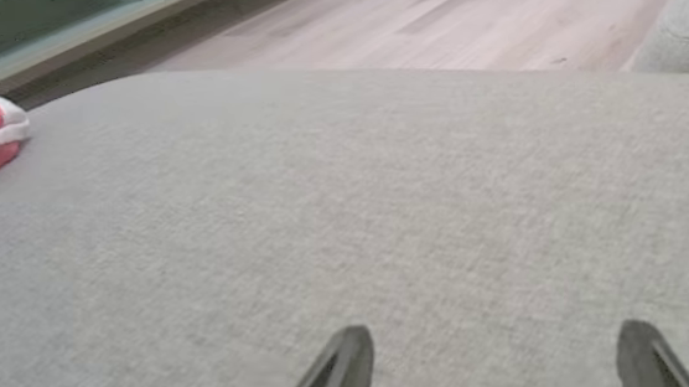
Prompt: Please report the distance between the lens and the spot at pixel column 188, row 262. [cm]
Response: 20.8 cm

Prompt: i need the depth for the spot at pixel column 503, row 3
[cm]
Response: 176.1 cm

Prompt: I need the depth offset of the spot at pixel column 62, row 268 relative to the spot at pixel column 351, row 341, please. [cm]
Response: 13.5 cm

Prompt: i need the depth for the spot at pixel column 236, row 5
[cm]
Response: 264.6 cm

